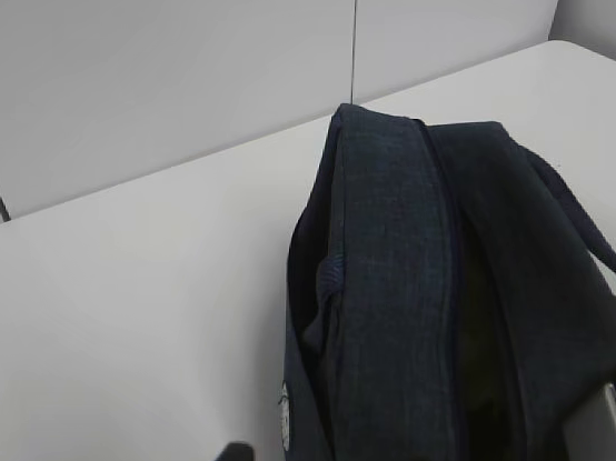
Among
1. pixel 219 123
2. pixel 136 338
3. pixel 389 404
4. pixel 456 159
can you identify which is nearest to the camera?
pixel 389 404

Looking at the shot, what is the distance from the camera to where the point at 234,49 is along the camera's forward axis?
51.2 cm

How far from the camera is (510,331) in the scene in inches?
8.60

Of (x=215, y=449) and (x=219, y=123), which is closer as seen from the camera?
(x=215, y=449)

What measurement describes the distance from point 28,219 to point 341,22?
35.7 centimetres

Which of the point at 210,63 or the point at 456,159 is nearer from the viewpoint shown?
the point at 456,159

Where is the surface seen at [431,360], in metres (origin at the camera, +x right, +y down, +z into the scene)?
(0.046, 0.048, 0.205)

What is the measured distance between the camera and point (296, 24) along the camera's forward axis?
532 mm

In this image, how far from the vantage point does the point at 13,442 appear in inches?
13.83

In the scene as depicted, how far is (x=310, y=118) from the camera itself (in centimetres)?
61.2

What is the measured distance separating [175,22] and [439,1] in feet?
1.011

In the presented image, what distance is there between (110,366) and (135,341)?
0.023m

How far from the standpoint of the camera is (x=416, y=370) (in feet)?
0.667

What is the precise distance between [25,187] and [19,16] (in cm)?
15.2

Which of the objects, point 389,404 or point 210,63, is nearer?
point 389,404

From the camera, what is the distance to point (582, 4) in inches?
28.16

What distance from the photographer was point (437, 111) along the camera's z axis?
2.017 feet

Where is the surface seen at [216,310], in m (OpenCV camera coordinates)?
(-0.070, 0.061, 0.422)

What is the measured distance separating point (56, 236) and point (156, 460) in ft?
0.765

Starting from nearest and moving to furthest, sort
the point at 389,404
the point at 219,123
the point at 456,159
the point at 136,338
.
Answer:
1. the point at 389,404
2. the point at 456,159
3. the point at 136,338
4. the point at 219,123

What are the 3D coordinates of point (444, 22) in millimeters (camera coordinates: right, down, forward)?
(159, -243, 630)

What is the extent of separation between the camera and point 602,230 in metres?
0.474

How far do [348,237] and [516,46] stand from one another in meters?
0.609
